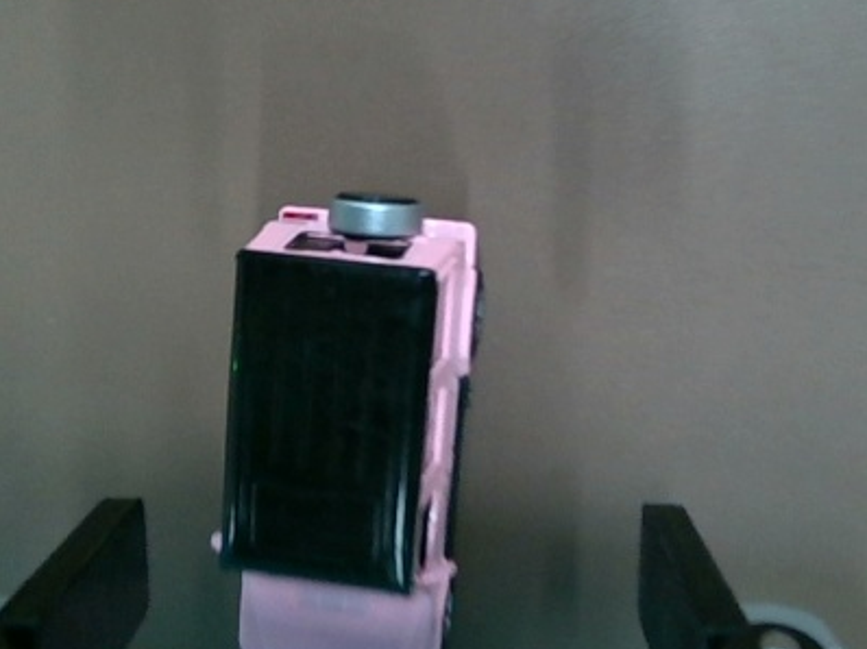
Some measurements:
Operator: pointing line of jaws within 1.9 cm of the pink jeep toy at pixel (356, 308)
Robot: No.
